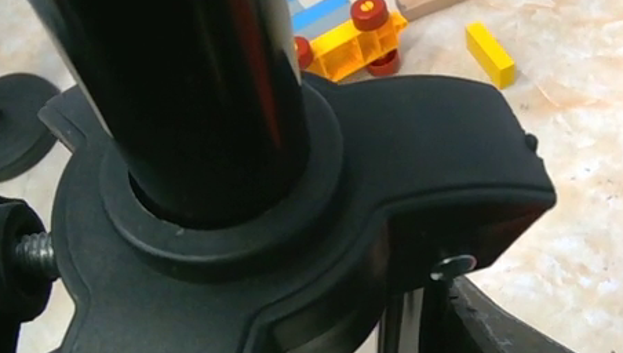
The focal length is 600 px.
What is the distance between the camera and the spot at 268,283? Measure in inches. 3 inches
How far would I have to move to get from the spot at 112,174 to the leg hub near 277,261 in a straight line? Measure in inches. 1 inch
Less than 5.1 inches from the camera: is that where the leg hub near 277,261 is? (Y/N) Y
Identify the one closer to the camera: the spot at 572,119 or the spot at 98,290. the spot at 98,290
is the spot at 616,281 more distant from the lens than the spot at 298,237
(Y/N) Y
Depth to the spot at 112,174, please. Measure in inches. 3 inches
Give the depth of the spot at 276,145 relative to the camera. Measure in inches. 3 inches
